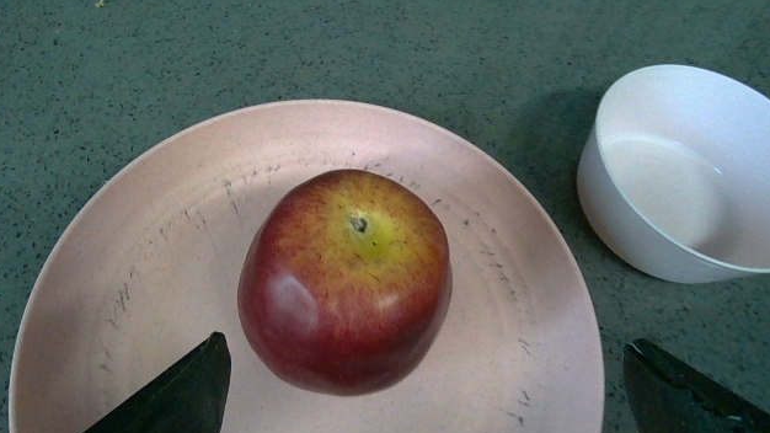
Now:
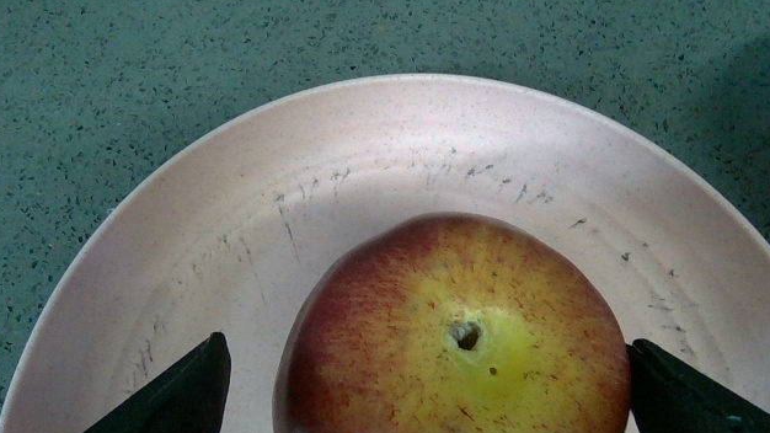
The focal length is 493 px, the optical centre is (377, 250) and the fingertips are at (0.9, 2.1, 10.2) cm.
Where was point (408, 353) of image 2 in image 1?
[328, 229]
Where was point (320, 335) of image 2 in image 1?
[276, 226]
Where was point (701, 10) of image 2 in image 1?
[515, 73]
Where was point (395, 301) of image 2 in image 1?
[320, 204]
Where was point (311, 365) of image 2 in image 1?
[272, 242]
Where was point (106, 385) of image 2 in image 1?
[93, 316]
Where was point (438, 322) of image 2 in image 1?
[343, 216]
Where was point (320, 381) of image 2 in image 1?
[278, 248]
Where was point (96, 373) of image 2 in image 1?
[85, 306]
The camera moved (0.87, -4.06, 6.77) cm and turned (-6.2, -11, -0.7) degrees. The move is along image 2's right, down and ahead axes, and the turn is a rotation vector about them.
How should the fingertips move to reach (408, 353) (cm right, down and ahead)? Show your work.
In image 1: (328, 229)
Lens distortion: small
Corrected for the turn = (328, 229) rotated by (6.2, 11, 0.7) degrees = (424, 175)
Disparity in y = 175 − 353 = -178 px
Pixels from centre = 175 − 250 = -75 px
Depth = (focal length × move down − pixels from centre × move ahead) ÷ disparity = (493 × (-4.06) − (-75) × 6.77) ÷ (-178) = (-2001.58 − (-507.75)) ÷ (-178) = -1493.83 ÷ (-178) = 8.4 cm
Right of the camera = (x − centre x) × depth ÷ focal length = (408 − 377) × 8.4 ÷ 493 = 0.5 cm
Down from the camera = (y − centre y) × depth ÷ focal length = (353 − 250) × 8.4 ÷ 493 = 1.8 cm
Offset = (right, down, depth) − fingertips = (0.5, 1.8, 8.4) − (0.9, 2.1, 10.2) = (-0.4, -0.3, -1.8) cm
Between the fingers? maybe
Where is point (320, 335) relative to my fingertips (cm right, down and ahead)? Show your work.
In image 1: (276, 226)
Lens distortion: small
Corrected for the turn = (276, 226) rotated by (6.2, 11, 0.7) degrees = (372, 172)
Disparity in y = 172 − 335 = -163 px
Pixels from centre = 172 − 250 = -78 px
Depth = (focal length × move down − pixels from centre × move ahead) ÷ disparity = (493 × (-4.06) − (-78) × 6.77) ÷ (-163) = (-2001.58 − (-528.06)) ÷ (-163) = -1473.52 ÷ (-163) = 9.0 cm
Right of the camera = (x − centre x) × depth ÷ focal length = (320 − 377) × 9.0 ÷ 493 = -1.0 cm
Down from the camera = (y − centre y) × depth ÷ focal length = (335 − 250) × 9.0 ÷ 493 = 1.6 cm
Offset = (right, down, depth) − fingertips = (-1.0, 1.6, 9.0) − (0.9, 2.1, 10.2) = (-1.9, -0.5, -1.2) cm
Between the fingers? maybe
